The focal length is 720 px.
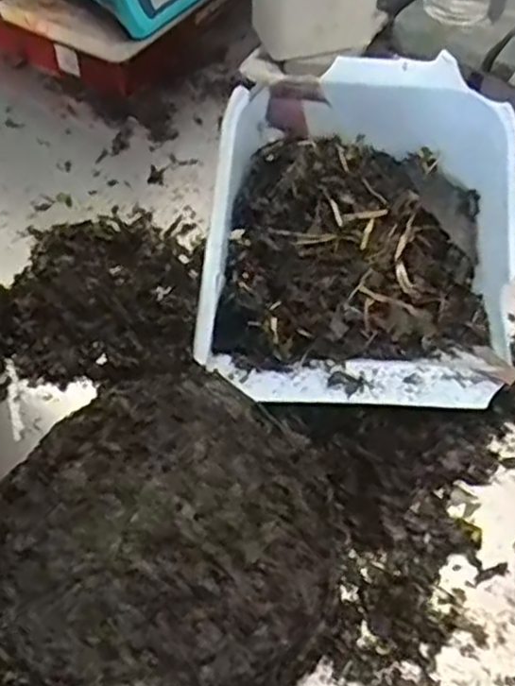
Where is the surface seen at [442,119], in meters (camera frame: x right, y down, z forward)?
(0.160, -0.194, 0.615)

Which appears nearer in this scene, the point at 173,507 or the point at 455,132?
the point at 173,507

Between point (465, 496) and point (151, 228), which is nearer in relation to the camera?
point (465, 496)

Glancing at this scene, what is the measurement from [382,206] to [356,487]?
23.9 centimetres

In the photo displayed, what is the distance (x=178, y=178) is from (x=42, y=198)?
0.450 ft

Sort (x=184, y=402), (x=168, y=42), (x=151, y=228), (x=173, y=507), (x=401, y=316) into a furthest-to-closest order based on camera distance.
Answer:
(x=168, y=42)
(x=151, y=228)
(x=401, y=316)
(x=184, y=402)
(x=173, y=507)

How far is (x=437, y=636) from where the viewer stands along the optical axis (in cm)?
46.7

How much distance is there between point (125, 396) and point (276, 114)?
0.962 feet

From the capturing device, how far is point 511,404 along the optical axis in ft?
1.886

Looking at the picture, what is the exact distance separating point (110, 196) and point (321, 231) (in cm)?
24.2

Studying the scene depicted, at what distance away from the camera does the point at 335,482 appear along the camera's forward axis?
522 millimetres

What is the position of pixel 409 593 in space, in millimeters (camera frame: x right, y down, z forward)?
(101, 166, 480)

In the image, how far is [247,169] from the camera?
0.606 metres

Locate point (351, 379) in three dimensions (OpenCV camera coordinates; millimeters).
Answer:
(72, 27, 547)

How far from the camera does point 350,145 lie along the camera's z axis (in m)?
0.627

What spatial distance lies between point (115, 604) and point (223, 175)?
33.7 centimetres

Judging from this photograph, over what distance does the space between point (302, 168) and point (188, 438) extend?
262 mm

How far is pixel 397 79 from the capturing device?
61.5 centimetres

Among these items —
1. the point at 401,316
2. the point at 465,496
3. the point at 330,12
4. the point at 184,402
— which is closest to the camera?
the point at 184,402

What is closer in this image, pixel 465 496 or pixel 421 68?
pixel 465 496

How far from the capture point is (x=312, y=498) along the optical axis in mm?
441

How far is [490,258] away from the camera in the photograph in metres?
0.609

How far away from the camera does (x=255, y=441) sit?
0.461 meters
